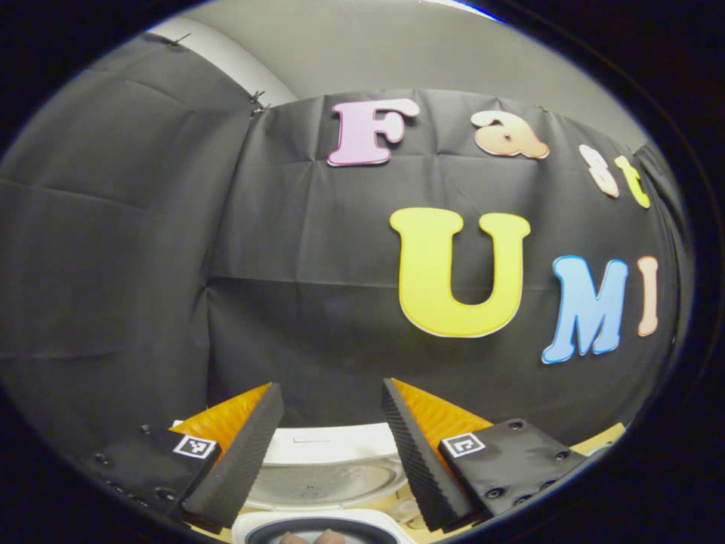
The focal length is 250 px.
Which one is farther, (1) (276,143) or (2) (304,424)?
(1) (276,143)

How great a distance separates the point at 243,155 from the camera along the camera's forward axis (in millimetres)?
717

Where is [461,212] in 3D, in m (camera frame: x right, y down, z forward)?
(0.255, -0.170, 0.564)

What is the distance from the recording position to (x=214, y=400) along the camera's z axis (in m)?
0.549

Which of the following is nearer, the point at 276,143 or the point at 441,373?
the point at 441,373

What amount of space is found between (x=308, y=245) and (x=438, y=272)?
33.6 centimetres

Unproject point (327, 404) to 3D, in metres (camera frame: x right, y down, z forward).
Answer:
(-0.079, 0.383, 0.523)

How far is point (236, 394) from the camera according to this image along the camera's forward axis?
1.801ft

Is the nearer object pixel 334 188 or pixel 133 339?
pixel 133 339

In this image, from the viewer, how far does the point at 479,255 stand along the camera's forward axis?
53.8cm

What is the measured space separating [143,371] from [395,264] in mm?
713

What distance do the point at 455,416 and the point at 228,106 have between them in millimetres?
1114

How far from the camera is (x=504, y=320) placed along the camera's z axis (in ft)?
1.623

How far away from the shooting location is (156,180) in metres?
0.416

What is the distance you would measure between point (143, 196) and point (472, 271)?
2.780ft

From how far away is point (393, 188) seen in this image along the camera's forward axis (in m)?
0.612

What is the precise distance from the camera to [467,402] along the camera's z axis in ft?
1.576
